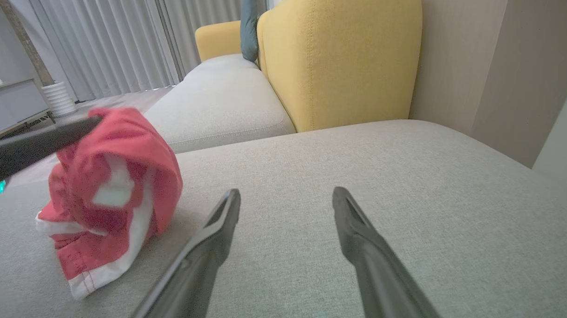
Along the camera's viewing axis, the surface at (148, 75) is 11 feet out.
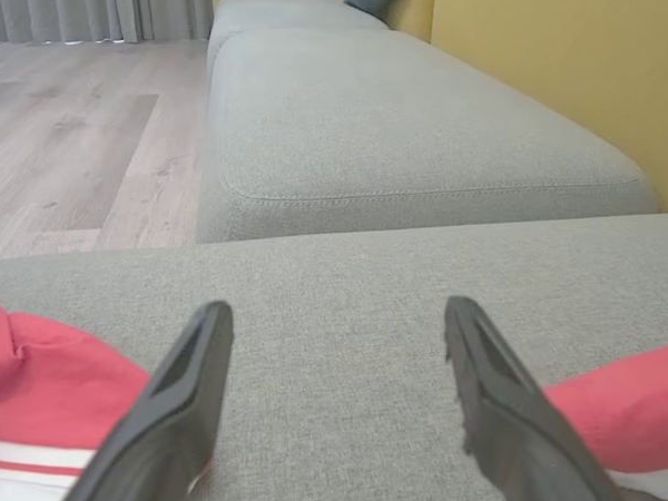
Along the camera's viewing axis, the surface at (88, 175) is 5 feet out.
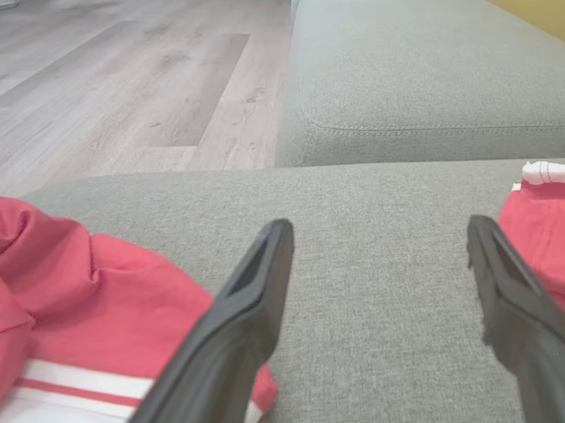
Along the camera's viewing axis, the surface at (451, 60) is 2 feet out.
